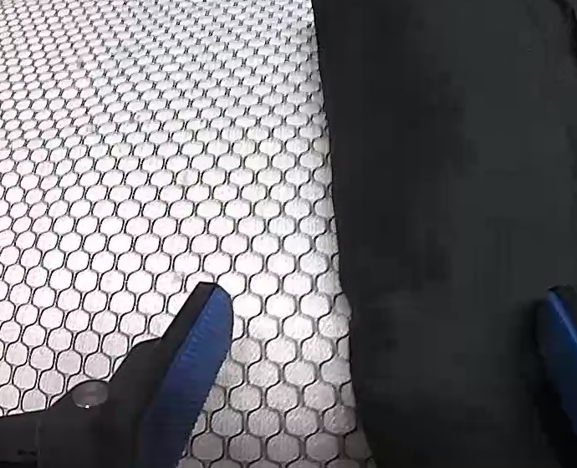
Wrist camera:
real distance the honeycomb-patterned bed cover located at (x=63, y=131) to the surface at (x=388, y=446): 19.2 cm
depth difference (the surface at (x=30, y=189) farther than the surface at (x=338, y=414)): 6.3 cm
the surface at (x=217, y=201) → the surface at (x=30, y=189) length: 8.5 cm
